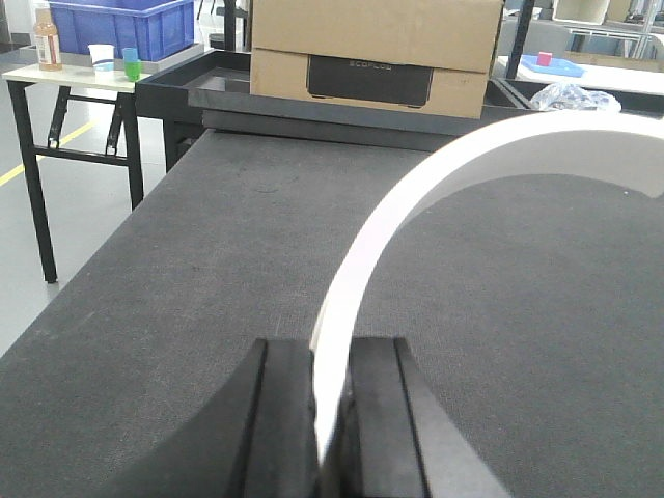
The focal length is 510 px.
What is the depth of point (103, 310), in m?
0.53
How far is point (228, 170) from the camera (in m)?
0.89
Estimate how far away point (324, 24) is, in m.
0.97
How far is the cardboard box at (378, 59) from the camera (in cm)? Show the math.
True size ~ 45.7 cm
Edge pixels: (251, 59), (492, 59)
Size in pixels = 492 - 251 = 241 px
Depth = focal length * true size / size in pixels = 510 * 45.7 / 241 = 96.7 cm
